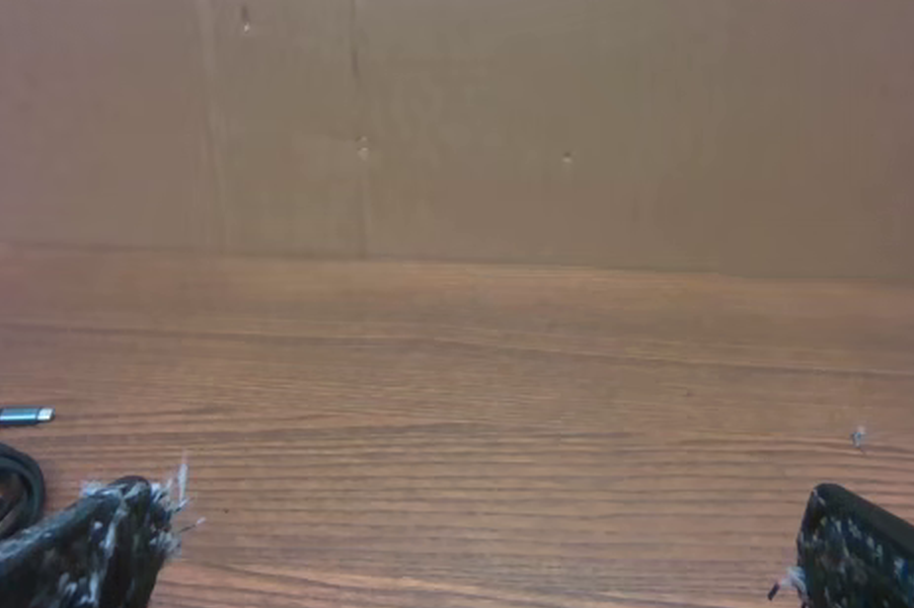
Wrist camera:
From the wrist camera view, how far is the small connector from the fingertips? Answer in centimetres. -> 44 cm.
